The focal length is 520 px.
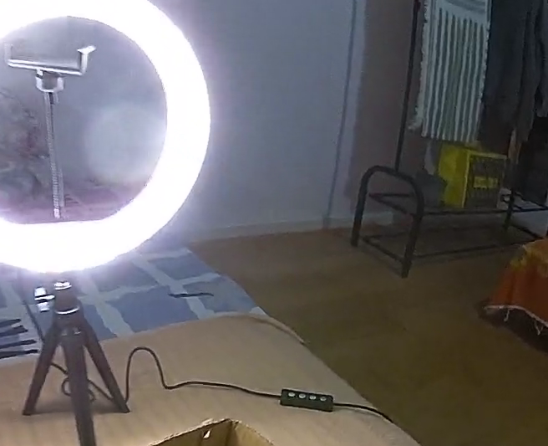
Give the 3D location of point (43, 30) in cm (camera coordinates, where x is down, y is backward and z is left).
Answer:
(-16.3, -36.7, 17.4)

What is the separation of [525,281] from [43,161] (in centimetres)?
155.8

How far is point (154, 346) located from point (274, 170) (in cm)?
155.7

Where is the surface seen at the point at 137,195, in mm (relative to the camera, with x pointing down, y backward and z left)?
(-26, -446, 120)

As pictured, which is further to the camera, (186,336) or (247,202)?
(247,202)

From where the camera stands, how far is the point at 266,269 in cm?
191.1

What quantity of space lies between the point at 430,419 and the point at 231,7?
154.2cm

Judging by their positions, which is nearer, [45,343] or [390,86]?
[45,343]

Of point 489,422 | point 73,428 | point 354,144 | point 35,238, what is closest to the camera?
point 35,238

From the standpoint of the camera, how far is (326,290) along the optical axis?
181.4cm

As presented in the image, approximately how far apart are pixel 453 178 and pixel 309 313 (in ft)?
3.525

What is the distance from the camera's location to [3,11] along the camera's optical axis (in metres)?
0.340

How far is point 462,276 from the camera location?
6.983 ft

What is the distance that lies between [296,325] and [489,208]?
4.516ft

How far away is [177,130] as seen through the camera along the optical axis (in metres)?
0.439

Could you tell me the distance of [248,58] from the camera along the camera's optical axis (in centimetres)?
196.3

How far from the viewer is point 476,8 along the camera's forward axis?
6.685 ft

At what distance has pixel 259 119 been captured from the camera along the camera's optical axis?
2076 mm

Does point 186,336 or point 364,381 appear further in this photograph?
point 364,381

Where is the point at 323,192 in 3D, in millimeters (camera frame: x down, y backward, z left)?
(-147, -2403, -234)

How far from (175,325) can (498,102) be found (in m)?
2.021

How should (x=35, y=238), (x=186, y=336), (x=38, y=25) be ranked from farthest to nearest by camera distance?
(x=186, y=336)
(x=35, y=238)
(x=38, y=25)

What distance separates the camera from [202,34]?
181.7cm
